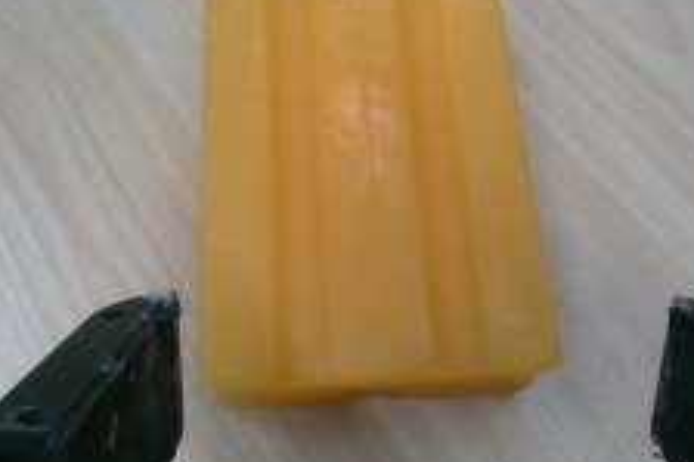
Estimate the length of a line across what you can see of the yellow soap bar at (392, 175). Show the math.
Physical span ≈ 6.9 cm
Edges: (202, 175), (528, 175)
Apparent span = 528 − 202 = 326 px
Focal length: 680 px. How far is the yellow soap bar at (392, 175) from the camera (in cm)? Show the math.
Depth = focal length × physical span ÷ apparent span = 680 × 6.9 ÷ 326 = 14.4 cm
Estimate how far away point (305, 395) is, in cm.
14.0
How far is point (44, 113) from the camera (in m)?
0.182
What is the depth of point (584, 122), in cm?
18.4
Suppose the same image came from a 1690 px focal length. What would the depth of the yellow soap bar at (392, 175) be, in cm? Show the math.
Depth = focal length × physical span ÷ apparent span = 1690 × 6.9 ÷ 326 = 35.8 cm
